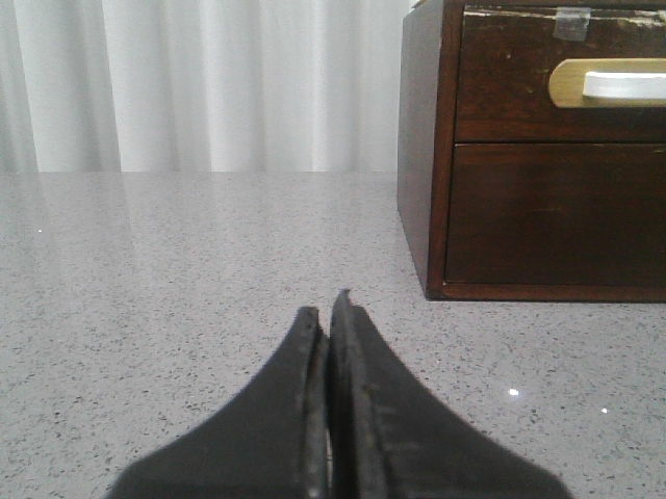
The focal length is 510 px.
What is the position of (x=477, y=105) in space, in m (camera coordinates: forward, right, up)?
(0.329, 0.092, 0.078)

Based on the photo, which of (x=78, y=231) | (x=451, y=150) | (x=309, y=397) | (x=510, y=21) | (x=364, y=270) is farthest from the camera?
(x=78, y=231)

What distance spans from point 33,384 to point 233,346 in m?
0.11

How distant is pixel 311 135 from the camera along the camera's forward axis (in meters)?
0.78

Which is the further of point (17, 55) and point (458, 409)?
point (17, 55)

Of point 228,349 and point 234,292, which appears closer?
point 228,349

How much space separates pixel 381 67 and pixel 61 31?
0.46m

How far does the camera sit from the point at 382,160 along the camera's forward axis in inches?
31.33

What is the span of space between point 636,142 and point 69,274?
17.19 inches

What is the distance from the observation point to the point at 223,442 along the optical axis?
0.06 metres

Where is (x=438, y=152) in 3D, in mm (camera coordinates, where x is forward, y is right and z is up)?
(342, 70, 50)

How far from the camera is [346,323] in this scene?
0.11 m

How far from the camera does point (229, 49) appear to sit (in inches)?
29.06

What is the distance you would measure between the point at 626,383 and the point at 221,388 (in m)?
0.22

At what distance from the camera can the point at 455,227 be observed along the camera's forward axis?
355 millimetres

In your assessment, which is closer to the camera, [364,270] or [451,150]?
[451,150]

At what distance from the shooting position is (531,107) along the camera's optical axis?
327 millimetres

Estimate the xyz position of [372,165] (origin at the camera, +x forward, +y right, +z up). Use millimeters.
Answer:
(799, 60, 95)

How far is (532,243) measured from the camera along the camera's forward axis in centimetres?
35.5

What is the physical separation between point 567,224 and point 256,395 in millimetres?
320

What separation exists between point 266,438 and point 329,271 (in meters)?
0.36

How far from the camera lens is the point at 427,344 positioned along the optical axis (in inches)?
12.54

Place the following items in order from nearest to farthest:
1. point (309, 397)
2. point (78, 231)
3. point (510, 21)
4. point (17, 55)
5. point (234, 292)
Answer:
1. point (309, 397)
2. point (510, 21)
3. point (234, 292)
4. point (78, 231)
5. point (17, 55)
